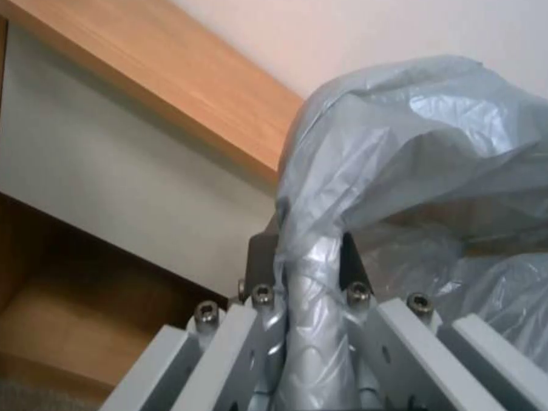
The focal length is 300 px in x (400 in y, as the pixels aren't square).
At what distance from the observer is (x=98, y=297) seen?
53.7 centimetres

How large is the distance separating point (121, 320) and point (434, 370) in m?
0.58

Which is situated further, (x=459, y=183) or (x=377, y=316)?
(x=459, y=183)

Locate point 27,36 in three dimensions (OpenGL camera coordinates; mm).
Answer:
(-220, 113, -258)

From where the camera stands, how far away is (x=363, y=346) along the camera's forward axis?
100 mm

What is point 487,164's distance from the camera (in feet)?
0.44

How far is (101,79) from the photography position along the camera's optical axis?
277 mm

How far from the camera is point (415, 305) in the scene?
3.77 inches

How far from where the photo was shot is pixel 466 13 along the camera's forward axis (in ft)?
1.95

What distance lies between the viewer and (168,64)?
34.3 cm

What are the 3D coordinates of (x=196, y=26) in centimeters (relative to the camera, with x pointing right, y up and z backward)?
(-14.1, 24.6, -53.4)

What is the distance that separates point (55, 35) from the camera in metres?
0.25

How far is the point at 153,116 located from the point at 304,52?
1.289ft

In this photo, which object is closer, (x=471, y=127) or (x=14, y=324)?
(x=471, y=127)

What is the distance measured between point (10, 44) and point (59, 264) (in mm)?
365

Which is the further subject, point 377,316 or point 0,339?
point 0,339

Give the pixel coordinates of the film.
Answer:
(406,139)

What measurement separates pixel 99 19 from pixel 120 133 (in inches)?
4.00
